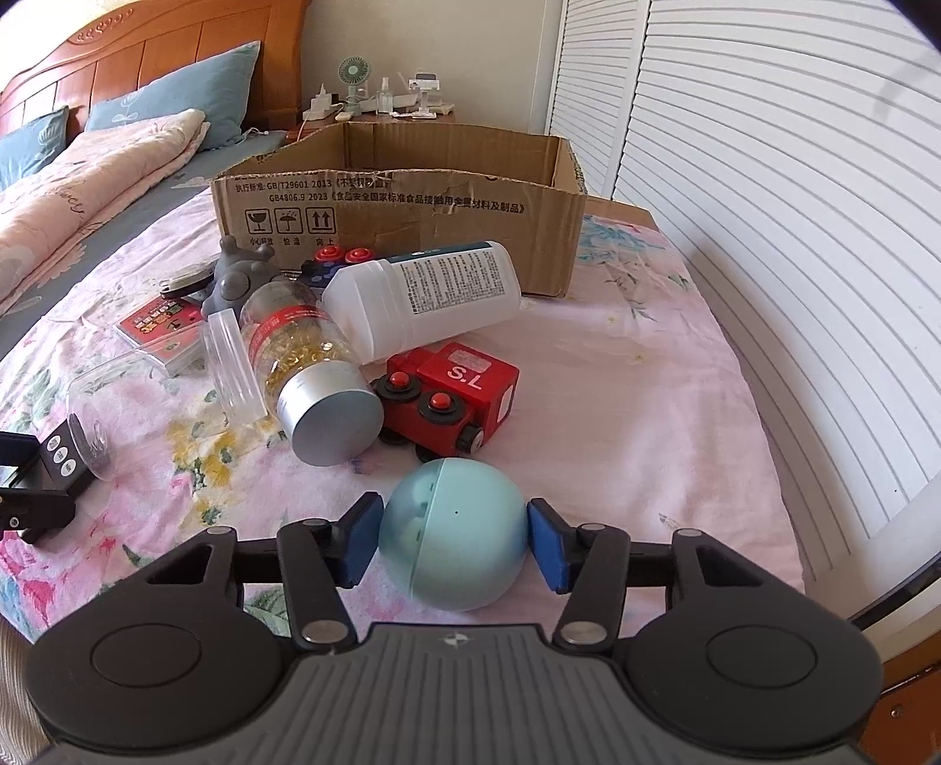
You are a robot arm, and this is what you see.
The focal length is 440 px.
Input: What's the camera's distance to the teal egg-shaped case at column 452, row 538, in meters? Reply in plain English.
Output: From where the picture was taken, the teal egg-shaped case at column 452, row 538 is about 0.117m away.
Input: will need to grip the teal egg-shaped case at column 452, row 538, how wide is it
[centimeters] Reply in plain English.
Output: The teal egg-shaped case at column 452, row 538 has a width of 4.4cm.
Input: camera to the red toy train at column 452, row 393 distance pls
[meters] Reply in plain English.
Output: The camera is separated from the red toy train at column 452, row 393 by 0.175m.
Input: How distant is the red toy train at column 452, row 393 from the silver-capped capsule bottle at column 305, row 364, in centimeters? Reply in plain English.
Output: The Euclidean distance from the silver-capped capsule bottle at column 305, row 364 to the red toy train at column 452, row 393 measures 6.0cm.
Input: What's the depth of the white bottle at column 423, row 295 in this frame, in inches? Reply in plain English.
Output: The z-distance from the camera to the white bottle at column 423, row 295 is 7.2in.
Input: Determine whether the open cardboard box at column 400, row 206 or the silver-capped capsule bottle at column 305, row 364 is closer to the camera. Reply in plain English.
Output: In this photo, of the open cardboard box at column 400, row 206 and the silver-capped capsule bottle at column 305, row 364, the one closer to the camera is the silver-capped capsule bottle.
